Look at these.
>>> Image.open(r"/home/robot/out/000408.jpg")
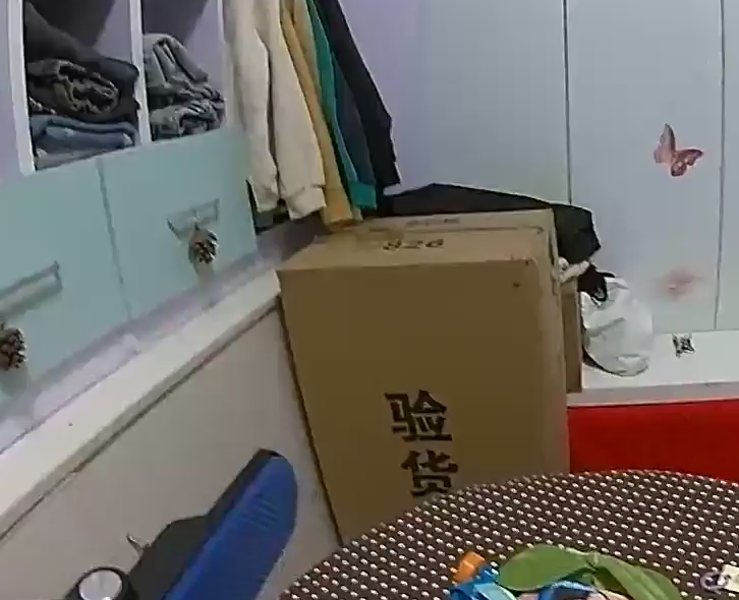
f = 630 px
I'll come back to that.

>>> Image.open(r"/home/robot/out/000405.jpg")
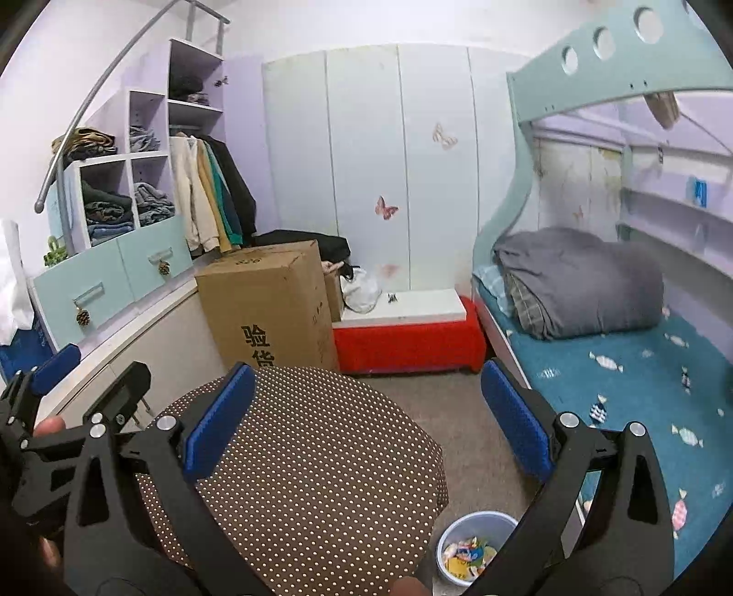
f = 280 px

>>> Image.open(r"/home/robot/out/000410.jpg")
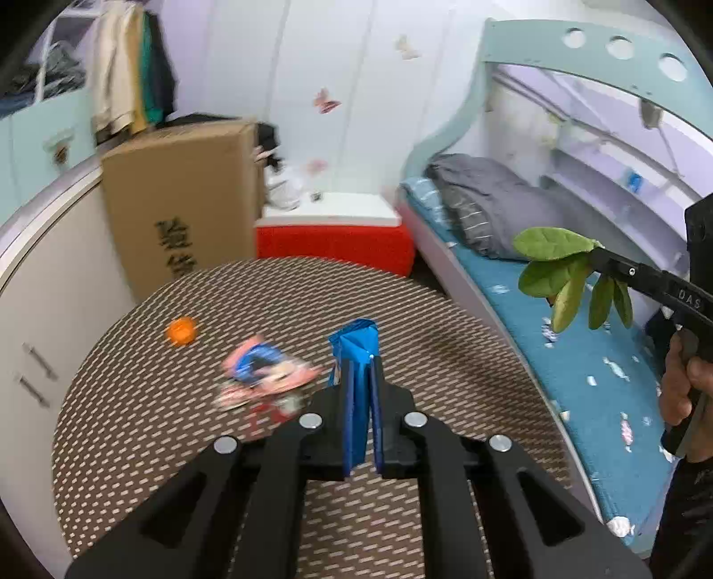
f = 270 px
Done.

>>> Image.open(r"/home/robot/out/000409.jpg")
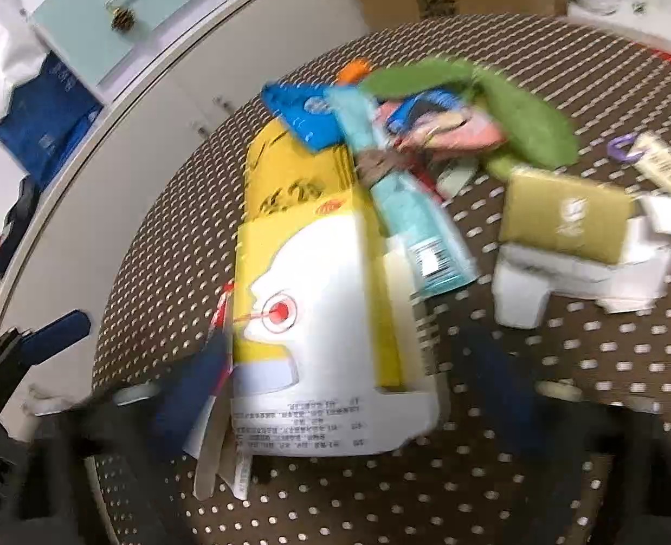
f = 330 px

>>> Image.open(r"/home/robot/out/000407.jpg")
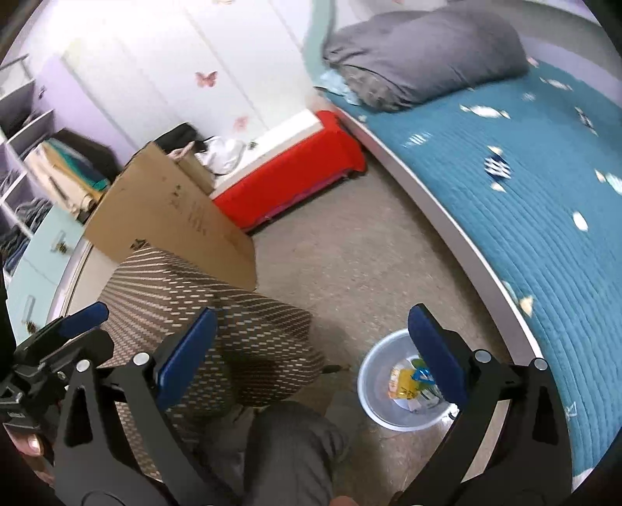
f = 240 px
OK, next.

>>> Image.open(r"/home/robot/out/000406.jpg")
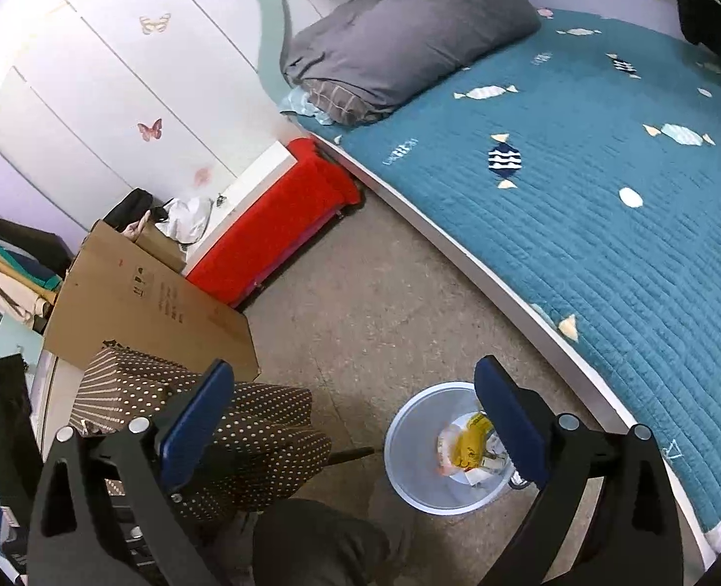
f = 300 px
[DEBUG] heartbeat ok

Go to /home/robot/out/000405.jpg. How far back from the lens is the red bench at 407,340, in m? 1.41
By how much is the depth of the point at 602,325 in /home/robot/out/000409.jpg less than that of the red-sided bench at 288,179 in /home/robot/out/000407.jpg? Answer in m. 1.10
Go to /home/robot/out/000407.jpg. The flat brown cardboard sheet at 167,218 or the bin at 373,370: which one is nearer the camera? bin
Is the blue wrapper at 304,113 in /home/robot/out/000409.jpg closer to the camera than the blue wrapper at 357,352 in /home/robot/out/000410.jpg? no
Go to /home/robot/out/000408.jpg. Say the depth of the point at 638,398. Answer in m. 1.34
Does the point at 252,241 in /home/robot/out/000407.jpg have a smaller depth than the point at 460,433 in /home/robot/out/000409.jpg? no
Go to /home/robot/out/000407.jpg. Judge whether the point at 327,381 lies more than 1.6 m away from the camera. no
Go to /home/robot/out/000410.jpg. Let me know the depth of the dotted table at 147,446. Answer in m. 0.16
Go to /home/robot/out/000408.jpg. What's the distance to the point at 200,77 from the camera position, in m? 1.05
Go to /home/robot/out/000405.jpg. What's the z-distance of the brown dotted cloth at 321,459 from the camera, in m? 0.38
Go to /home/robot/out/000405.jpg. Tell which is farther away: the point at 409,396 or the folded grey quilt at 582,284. point at 409,396
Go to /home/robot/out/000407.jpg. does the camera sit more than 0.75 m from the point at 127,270 no
